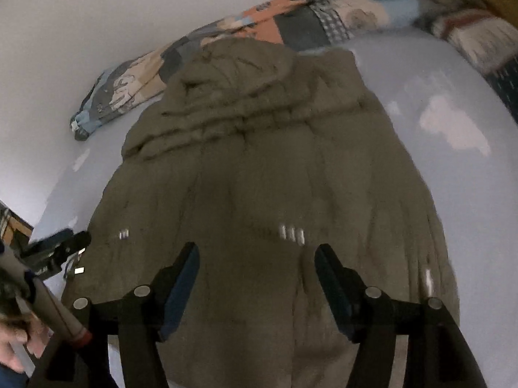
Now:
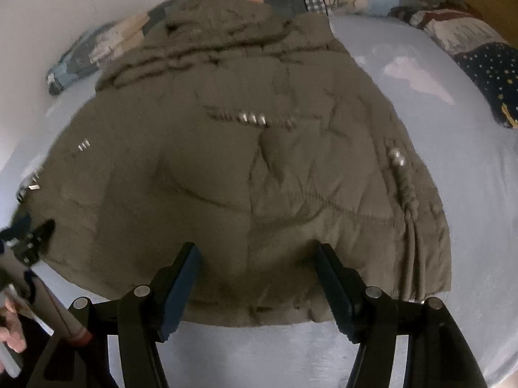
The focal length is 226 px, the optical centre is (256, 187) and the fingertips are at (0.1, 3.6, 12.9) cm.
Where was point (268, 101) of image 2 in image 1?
[304, 199]
